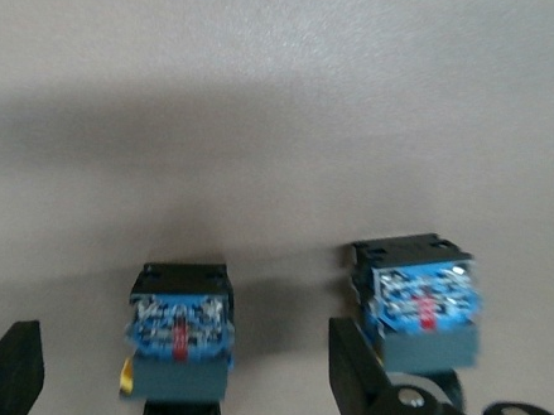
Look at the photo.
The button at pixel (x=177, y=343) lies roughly 0.006 m from the fingertips.
